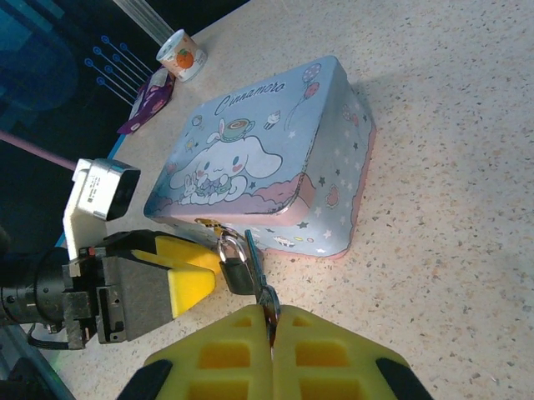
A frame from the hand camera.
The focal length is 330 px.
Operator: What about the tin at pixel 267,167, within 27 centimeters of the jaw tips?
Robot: Yes.
